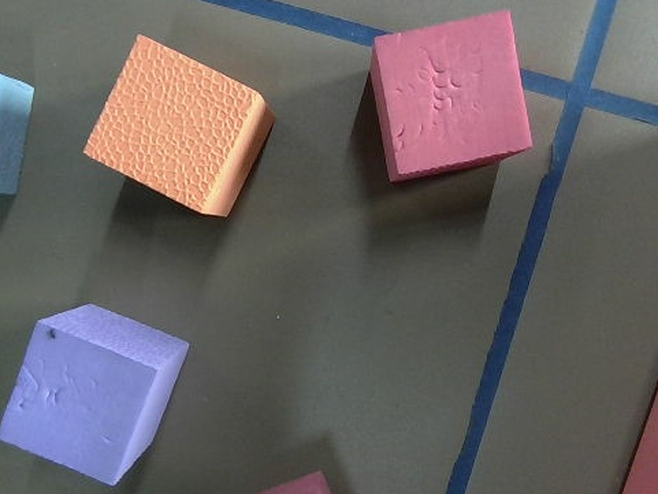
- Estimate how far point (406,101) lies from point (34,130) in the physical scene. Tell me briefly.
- Somewhere around 205mm.
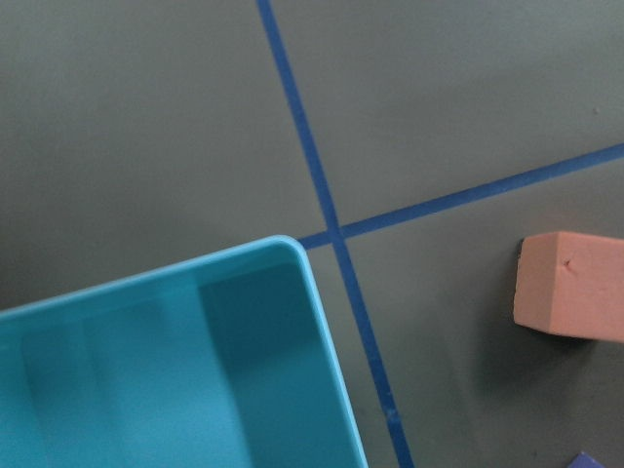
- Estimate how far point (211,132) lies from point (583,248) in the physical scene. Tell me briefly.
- Somewhere around 264mm.
